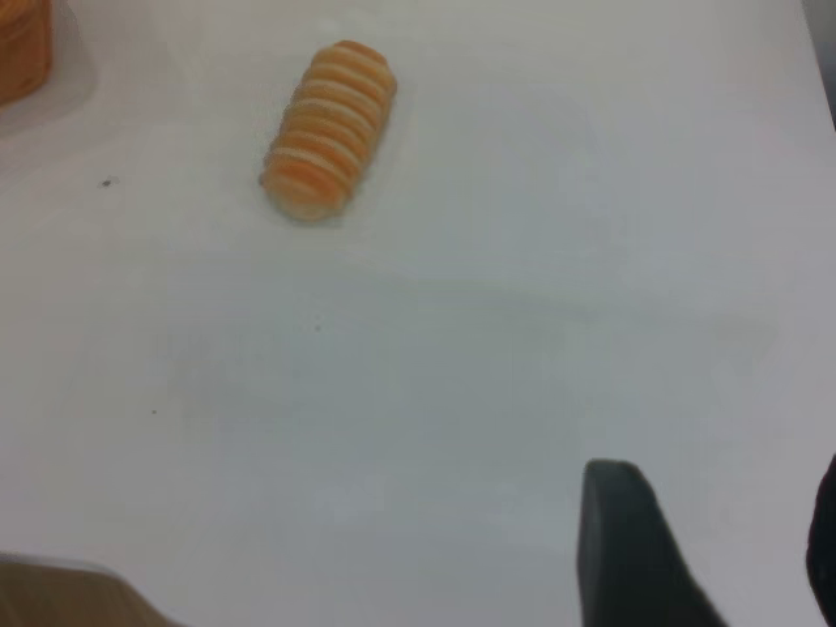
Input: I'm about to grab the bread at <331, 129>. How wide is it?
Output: 6.5cm
